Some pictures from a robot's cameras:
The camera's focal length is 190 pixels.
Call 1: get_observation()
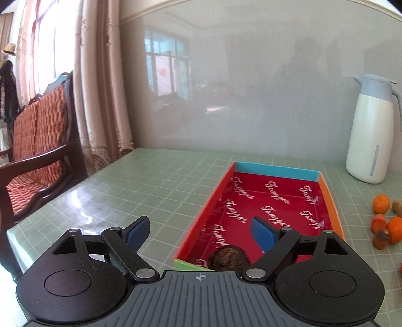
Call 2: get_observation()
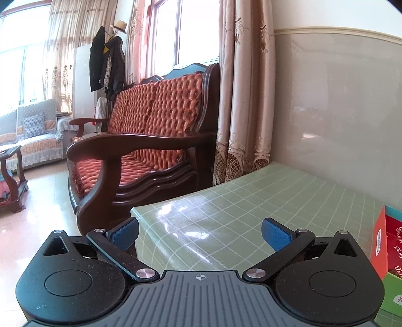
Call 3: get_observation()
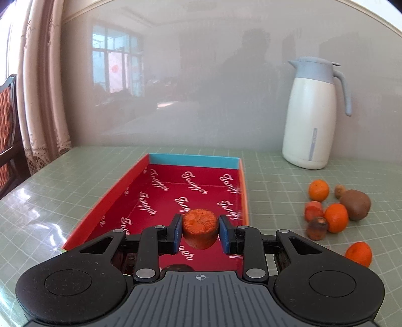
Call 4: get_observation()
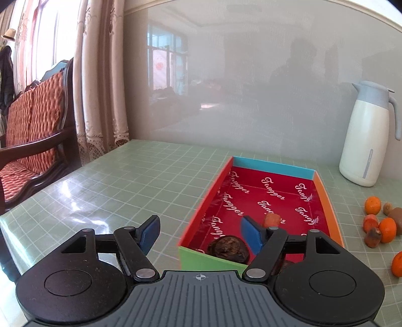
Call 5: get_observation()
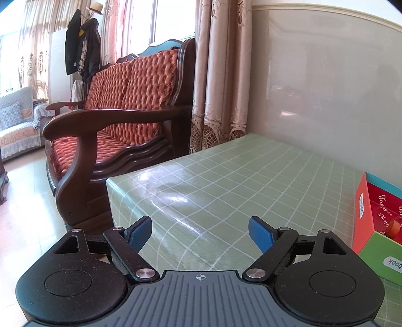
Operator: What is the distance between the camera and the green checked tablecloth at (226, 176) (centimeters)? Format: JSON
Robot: {"estimate_cm": 34.8}
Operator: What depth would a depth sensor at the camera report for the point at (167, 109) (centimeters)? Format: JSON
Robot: {"estimate_cm": 65.3}
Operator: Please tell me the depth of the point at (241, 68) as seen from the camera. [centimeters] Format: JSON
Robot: {"estimate_cm": 57.3}
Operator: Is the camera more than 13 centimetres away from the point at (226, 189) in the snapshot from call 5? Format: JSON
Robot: {"estimate": true}
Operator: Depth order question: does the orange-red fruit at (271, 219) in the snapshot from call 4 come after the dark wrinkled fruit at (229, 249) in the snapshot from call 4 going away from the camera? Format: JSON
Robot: {"estimate": true}
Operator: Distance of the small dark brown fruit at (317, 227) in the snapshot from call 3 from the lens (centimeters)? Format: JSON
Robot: {"estimate_cm": 20.0}
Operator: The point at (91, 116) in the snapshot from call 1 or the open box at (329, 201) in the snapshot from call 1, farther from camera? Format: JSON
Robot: {"estimate": "point at (91, 116) in the snapshot from call 1"}
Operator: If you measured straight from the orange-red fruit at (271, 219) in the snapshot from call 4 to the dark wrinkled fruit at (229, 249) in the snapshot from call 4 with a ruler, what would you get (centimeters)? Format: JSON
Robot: {"estimate_cm": 7.6}
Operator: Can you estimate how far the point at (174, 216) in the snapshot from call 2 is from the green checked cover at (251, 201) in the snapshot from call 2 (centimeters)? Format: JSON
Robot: {"estimate_cm": 16.2}
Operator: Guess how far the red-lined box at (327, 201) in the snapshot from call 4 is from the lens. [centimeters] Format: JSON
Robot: {"estimate_cm": 21.5}
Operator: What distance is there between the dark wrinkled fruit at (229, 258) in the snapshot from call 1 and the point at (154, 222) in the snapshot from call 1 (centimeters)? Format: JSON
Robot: {"estimate_cm": 14.7}
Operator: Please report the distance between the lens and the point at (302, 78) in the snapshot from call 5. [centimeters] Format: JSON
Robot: {"estimate_cm": 50.2}
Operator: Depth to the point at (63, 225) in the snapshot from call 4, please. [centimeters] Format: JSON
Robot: {"estimate_cm": 22.8}
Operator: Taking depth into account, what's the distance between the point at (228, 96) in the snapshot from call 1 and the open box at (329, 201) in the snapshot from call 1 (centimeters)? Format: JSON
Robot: {"estimate_cm": 40.2}
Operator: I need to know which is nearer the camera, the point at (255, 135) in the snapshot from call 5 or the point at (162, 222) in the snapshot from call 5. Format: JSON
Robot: {"estimate": "point at (162, 222) in the snapshot from call 5"}
